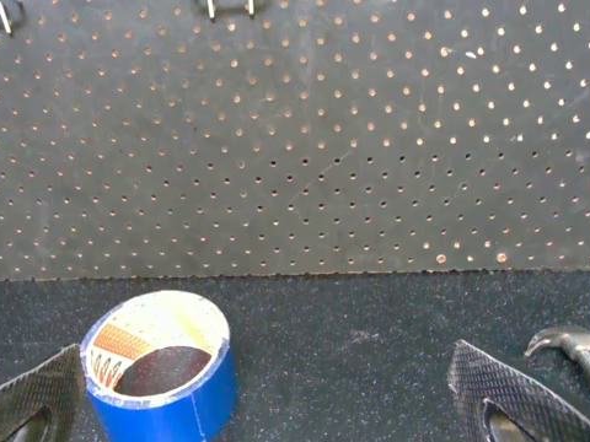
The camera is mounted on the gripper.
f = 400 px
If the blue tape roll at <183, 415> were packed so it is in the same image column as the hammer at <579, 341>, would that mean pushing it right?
yes
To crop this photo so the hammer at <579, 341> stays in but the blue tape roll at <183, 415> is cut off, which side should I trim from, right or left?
left
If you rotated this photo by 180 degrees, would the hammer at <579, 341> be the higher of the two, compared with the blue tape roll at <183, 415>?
no
